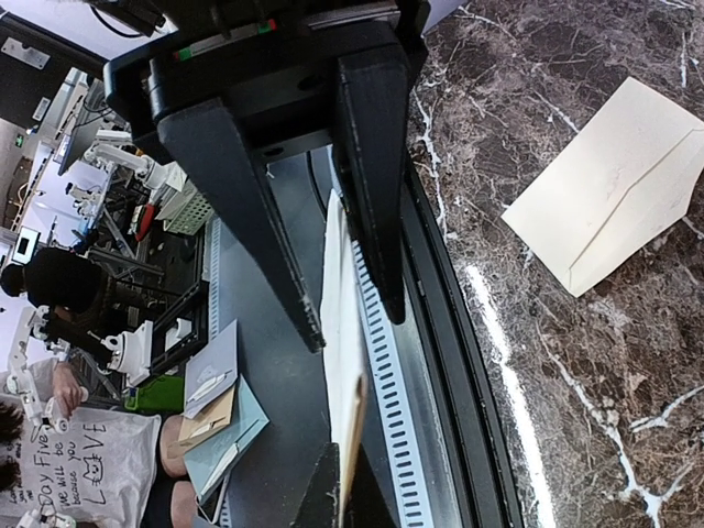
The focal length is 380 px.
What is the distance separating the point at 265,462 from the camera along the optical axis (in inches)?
19.04

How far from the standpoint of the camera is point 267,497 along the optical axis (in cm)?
45.6

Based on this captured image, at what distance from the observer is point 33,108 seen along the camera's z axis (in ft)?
1.787

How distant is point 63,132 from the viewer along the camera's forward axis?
3.226 m

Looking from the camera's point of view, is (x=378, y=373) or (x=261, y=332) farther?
(x=261, y=332)

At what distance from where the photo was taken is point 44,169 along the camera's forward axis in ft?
9.619

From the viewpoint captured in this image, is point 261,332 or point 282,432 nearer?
point 282,432

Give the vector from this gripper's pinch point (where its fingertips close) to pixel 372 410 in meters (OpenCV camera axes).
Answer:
(0.033, 0.109, 0.301)

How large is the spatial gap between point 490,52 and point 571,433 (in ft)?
1.517

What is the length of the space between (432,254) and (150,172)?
3.615ft

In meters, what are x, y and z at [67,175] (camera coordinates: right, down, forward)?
(-2.777, -0.904, 3.055)

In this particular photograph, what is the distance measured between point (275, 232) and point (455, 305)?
0.299m

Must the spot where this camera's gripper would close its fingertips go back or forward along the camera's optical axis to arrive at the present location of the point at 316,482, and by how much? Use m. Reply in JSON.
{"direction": "back", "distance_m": 0.021}

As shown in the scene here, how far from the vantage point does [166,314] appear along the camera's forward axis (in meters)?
0.833

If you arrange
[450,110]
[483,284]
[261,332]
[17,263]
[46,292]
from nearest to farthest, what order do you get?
[483,284] < [450,110] < [261,332] < [46,292] < [17,263]

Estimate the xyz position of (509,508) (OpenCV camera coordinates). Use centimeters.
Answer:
(14.7, 21.3, 25.9)

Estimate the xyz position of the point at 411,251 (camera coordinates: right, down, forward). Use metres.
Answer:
(0.081, -0.015, 0.428)

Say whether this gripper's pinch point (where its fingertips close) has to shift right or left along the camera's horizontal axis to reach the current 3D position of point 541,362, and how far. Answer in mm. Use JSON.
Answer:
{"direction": "right", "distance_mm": 173}

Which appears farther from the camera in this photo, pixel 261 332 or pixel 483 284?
pixel 261 332

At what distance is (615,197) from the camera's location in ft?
0.908

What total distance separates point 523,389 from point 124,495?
95.9 centimetres

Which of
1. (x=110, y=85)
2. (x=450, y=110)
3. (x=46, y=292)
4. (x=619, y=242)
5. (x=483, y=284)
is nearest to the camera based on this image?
(x=110, y=85)

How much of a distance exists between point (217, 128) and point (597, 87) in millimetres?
410

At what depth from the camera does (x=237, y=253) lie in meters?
0.715

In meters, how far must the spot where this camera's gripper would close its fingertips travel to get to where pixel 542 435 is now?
0.259

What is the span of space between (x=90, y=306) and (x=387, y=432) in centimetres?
246.6

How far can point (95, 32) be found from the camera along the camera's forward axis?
0.457 meters
